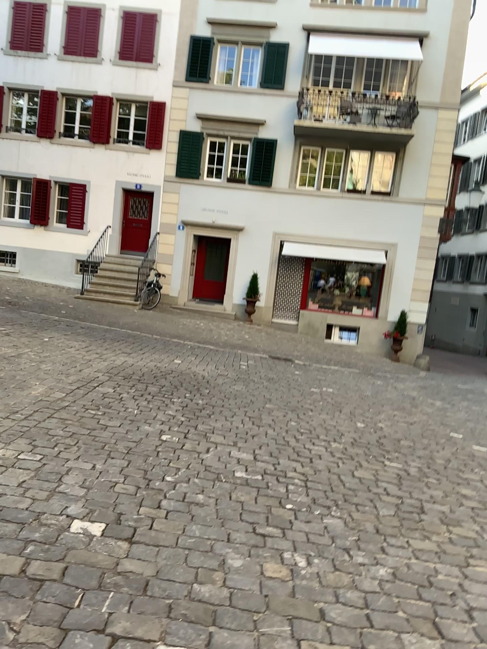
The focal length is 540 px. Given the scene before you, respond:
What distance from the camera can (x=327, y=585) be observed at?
2.39 meters

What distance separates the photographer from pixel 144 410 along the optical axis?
4777 millimetres

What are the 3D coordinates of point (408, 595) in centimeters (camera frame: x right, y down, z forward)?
(75, 125, 243)

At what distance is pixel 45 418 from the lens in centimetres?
414

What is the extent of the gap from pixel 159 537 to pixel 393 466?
7.79 feet

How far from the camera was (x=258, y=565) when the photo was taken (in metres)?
2.45

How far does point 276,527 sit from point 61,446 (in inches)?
62.0

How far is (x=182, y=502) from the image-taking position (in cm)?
301

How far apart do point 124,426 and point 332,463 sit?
1645 mm

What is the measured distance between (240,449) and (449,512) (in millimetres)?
1516

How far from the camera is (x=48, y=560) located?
7.35 ft

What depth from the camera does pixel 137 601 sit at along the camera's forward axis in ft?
6.78

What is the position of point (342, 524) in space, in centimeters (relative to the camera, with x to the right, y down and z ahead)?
(56, 117, 305)

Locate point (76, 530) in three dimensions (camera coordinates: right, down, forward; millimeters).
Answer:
(-775, 989, 2512)

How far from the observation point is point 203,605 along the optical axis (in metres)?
2.10

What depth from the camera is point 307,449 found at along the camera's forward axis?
4.42m
